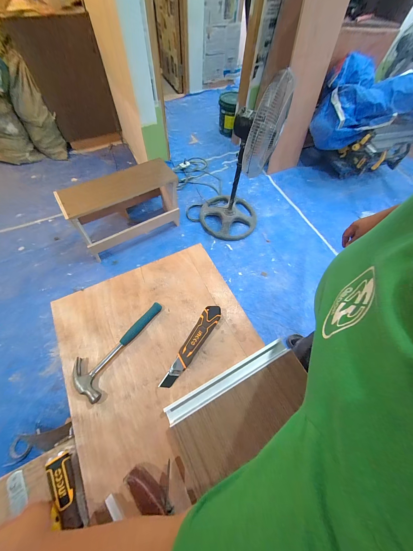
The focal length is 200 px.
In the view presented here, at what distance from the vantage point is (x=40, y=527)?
289 millimetres

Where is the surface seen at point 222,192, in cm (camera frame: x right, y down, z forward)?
(15.8, -82.1, 199.5)

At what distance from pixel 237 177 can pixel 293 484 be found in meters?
1.493

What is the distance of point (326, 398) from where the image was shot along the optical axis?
184mm

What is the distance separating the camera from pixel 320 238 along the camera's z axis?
5.434 ft

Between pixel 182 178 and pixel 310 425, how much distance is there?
205.5cm

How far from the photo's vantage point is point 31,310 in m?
1.313

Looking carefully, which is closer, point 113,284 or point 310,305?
point 113,284

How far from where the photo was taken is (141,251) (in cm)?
156.7

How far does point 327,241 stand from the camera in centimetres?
164.1

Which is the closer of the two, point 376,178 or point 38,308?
point 38,308

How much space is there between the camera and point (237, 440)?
409 millimetres

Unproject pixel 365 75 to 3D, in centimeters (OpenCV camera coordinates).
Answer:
(129.0, -162.2, 163.6)

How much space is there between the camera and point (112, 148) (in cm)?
212.9

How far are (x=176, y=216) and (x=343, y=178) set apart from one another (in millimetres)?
1728

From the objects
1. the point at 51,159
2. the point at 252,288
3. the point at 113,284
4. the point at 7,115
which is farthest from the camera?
the point at 51,159

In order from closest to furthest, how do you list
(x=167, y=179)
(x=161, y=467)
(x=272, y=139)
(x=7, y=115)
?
(x=161, y=467) → (x=272, y=139) → (x=167, y=179) → (x=7, y=115)

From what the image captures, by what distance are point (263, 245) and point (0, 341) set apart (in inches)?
73.02

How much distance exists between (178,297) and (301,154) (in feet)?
7.380

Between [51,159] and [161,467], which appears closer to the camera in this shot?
[161,467]

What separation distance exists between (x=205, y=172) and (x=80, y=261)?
4.595 ft

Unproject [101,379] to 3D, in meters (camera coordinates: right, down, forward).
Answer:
(-0.241, 0.237, 0.463)

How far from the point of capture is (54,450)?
0.417m
